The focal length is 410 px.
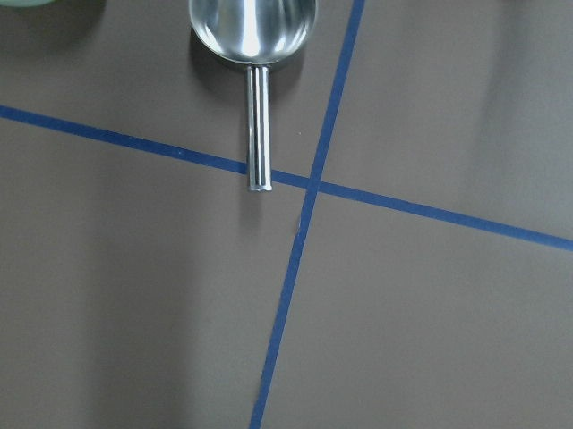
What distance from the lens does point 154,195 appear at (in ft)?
1.160

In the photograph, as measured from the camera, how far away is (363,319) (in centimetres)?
37.6

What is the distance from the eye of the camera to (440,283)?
0.380m

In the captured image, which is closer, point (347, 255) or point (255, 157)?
point (255, 157)

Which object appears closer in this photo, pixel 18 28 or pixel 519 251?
pixel 18 28

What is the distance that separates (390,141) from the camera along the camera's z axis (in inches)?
14.50

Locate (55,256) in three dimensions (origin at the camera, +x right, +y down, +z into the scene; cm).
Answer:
(-19.7, 3.7, 35.0)

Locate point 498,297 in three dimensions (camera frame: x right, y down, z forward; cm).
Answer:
(19.6, 7.8, 38.6)

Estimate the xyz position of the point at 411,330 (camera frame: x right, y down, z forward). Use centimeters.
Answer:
(11.4, 10.8, 38.0)

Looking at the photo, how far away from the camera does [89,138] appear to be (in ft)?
1.136

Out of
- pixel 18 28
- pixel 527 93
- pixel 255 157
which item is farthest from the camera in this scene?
pixel 527 93

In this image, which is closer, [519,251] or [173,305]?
[173,305]

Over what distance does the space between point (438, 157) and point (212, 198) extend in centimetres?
20.4

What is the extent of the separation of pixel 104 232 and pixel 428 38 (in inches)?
12.93

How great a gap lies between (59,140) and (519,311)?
0.438 m

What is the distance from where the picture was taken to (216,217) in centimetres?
35.9

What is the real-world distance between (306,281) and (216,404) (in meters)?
0.137

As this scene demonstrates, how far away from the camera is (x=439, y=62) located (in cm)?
36.7

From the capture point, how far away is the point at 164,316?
0.361 meters

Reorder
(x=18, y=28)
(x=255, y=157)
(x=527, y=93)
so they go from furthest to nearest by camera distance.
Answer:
(x=527, y=93) > (x=18, y=28) > (x=255, y=157)

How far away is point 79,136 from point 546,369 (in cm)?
47.6

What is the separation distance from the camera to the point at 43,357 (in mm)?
354

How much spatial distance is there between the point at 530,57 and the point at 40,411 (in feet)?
1.757
